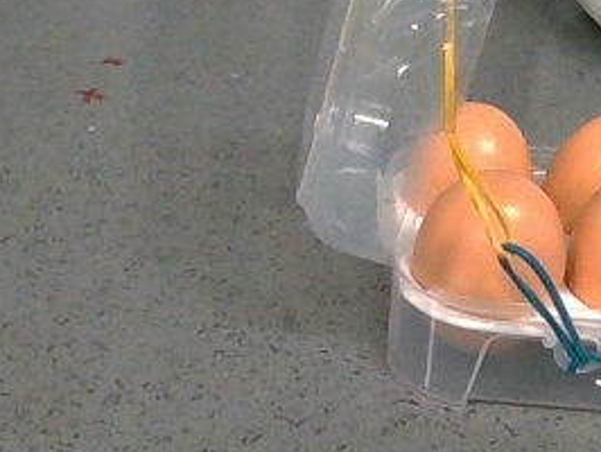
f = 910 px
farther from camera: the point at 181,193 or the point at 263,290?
I'd go with the point at 181,193.
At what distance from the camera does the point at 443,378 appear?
The point at 443,378 sits about 25.2 cm away.
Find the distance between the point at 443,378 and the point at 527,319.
Around 3.0 cm.
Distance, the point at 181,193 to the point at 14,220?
My estimate is 6.5 cm.
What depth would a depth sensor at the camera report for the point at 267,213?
34.6 cm or so.
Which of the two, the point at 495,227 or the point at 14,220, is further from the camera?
Looks like the point at 14,220.
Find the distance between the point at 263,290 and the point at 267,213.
Just about 5.4 cm.
